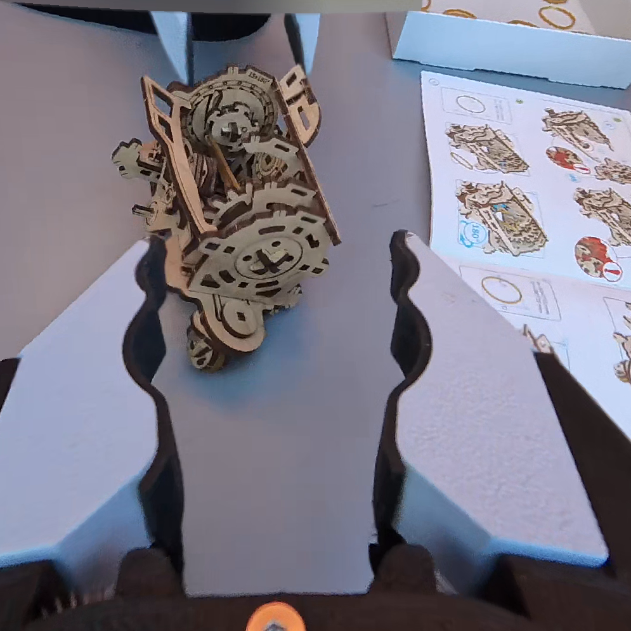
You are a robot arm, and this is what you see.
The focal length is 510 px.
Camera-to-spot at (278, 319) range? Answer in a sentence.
I'd say 22.3 centimeters.

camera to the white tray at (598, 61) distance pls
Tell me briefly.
Depth: 33.8 centimeters.

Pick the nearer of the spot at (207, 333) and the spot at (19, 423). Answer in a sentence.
The closer one is the spot at (19, 423).

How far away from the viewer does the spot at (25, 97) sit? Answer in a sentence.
I'd estimate 26.1 centimeters.

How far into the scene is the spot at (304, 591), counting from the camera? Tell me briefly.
Depth: 17.9 centimeters.

